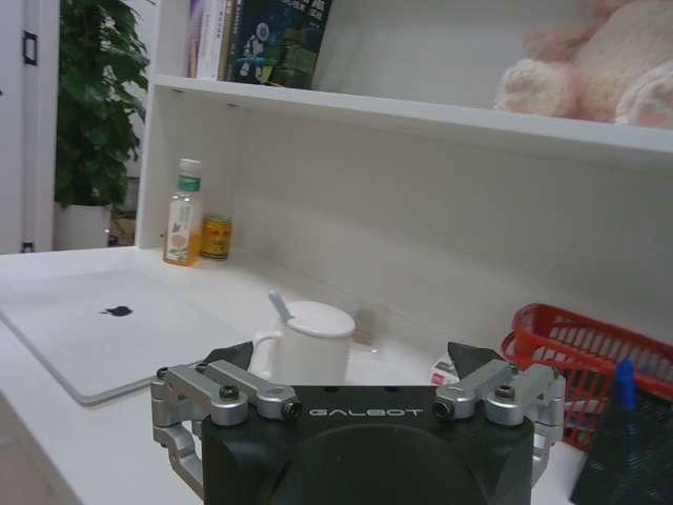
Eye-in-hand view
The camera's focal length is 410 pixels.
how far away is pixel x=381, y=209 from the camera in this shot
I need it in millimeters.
781

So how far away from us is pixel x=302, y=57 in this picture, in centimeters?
70.6

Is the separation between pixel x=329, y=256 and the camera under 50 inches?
Yep

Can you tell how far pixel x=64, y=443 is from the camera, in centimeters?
33.5

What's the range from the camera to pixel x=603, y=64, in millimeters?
443

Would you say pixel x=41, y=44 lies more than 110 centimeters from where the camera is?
Yep

